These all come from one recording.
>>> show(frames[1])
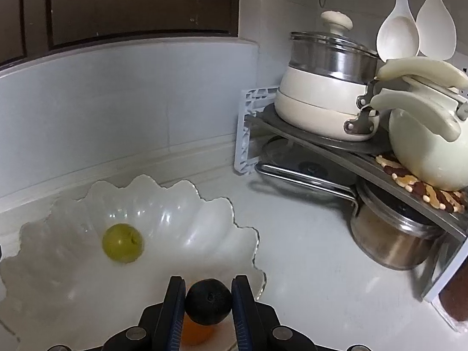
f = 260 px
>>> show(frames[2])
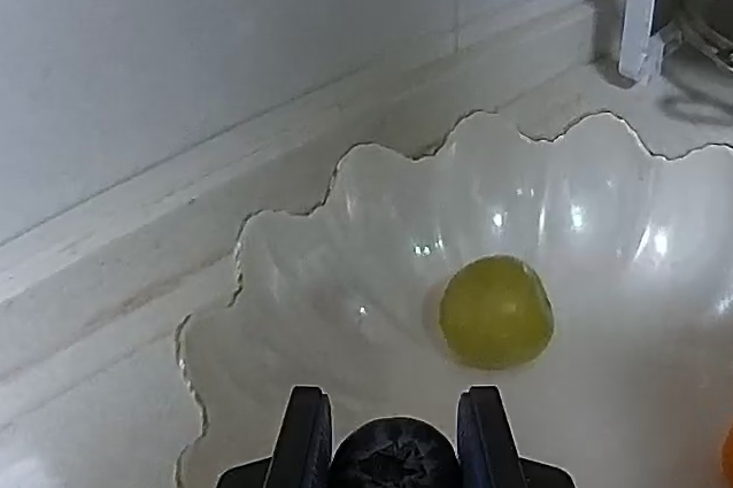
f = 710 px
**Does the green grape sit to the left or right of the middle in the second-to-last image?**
left

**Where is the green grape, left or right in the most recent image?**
right

